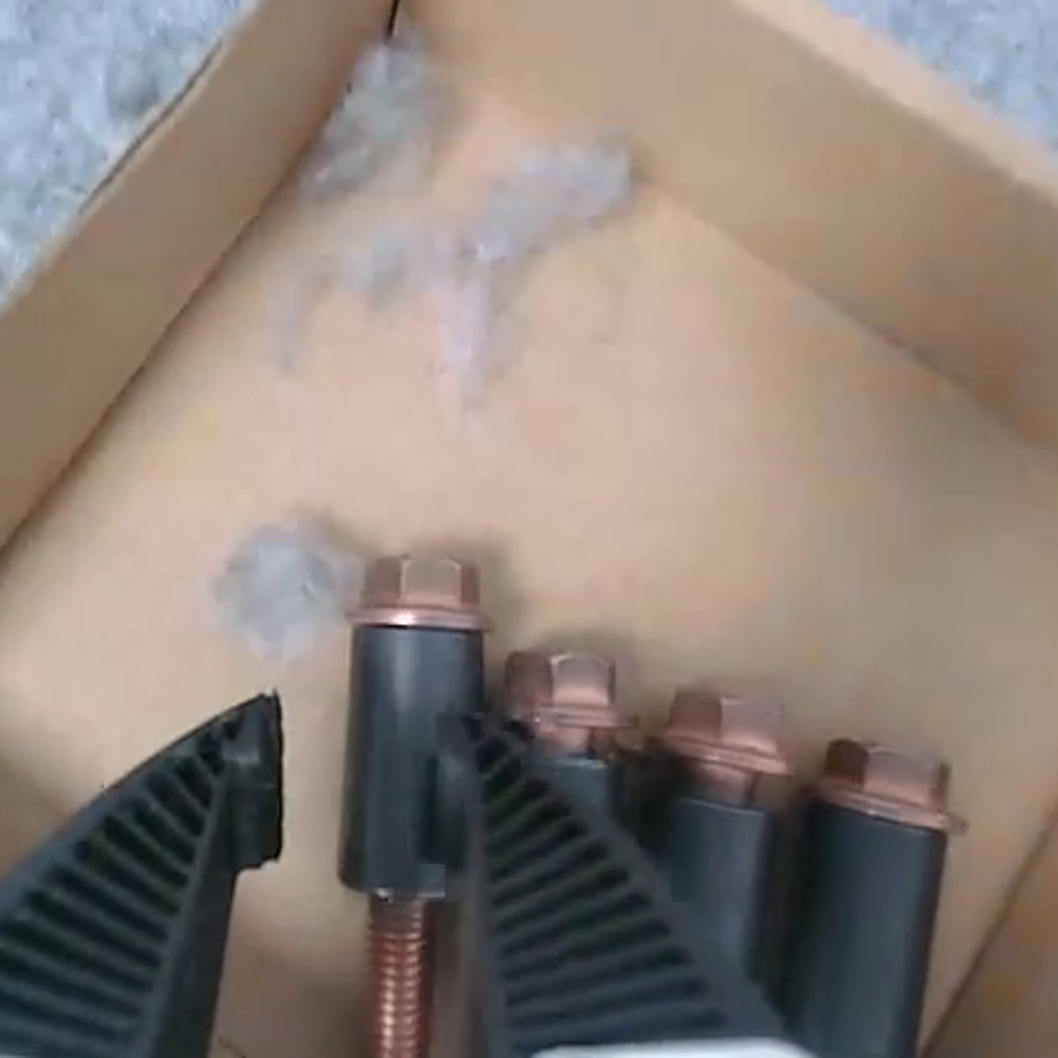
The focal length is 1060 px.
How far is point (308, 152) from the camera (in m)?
0.206
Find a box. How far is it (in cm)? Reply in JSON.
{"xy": [798, 443], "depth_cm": 20.1}
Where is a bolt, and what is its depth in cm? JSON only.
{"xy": [893, 784], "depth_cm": 16.5}
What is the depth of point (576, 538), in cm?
19.5
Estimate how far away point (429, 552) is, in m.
0.192
